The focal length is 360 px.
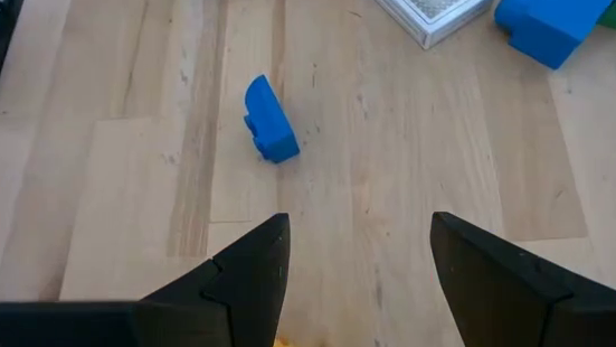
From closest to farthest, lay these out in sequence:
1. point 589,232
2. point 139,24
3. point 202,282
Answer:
point 202,282
point 589,232
point 139,24

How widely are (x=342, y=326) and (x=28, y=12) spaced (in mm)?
363

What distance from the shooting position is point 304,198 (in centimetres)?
23.6

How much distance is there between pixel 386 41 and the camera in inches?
10.45

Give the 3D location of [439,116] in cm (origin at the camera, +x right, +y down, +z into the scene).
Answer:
(9.1, -3.9, 24.2)

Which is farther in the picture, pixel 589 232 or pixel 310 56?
pixel 310 56

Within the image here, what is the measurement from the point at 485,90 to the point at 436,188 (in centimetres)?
8.2

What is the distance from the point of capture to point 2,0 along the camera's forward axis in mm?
318

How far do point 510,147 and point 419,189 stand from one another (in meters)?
0.07

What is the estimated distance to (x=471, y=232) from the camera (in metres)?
0.09

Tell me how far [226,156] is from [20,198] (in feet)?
0.49

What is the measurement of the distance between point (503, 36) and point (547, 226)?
5.54 inches

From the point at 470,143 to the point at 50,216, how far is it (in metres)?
0.29

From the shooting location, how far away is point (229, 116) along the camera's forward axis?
26.1 centimetres

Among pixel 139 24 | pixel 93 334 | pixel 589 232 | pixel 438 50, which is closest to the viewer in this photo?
pixel 93 334

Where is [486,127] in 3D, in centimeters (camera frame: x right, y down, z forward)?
(12.1, -3.1, 23.6)

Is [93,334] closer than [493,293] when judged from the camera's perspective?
Yes

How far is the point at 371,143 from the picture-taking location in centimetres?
24.2

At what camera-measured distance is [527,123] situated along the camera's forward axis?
0.764 feet

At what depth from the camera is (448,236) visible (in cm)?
9.0

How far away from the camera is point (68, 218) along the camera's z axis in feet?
0.83

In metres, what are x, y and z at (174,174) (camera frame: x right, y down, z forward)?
(-0.091, 0.000, 0.253)
